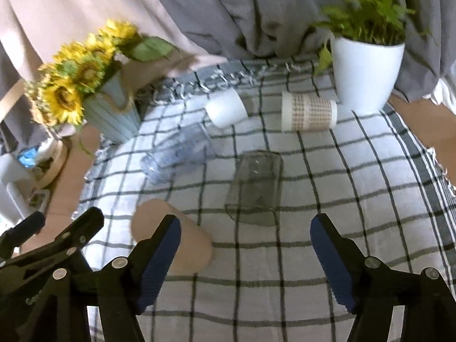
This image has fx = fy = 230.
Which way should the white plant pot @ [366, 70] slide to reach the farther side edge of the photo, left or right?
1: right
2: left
2
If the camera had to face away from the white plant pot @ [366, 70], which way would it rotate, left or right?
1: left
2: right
1
